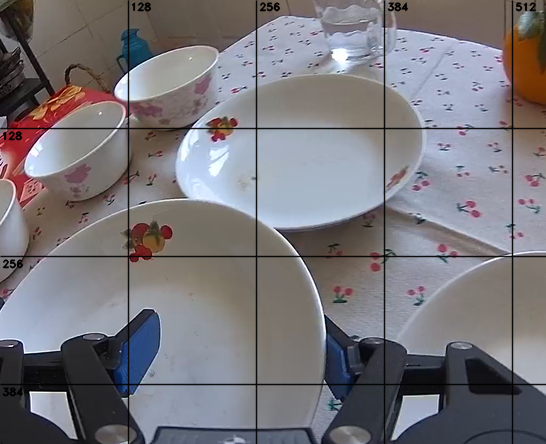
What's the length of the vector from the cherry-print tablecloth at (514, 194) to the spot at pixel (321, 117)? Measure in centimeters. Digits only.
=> 17.1
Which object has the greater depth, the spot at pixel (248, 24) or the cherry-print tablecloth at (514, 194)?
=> spot at pixel (248, 24)
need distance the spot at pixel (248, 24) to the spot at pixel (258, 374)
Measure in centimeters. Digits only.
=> 154.5
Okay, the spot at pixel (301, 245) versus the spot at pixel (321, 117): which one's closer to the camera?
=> spot at pixel (301, 245)
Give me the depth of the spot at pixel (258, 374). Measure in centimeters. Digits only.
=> 13.1
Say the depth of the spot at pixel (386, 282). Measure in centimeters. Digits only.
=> 21.9
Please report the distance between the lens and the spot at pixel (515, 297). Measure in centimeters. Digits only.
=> 17.2
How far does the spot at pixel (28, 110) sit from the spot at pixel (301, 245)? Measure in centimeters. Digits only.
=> 145.6
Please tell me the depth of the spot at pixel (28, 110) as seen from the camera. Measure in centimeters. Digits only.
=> 127.0
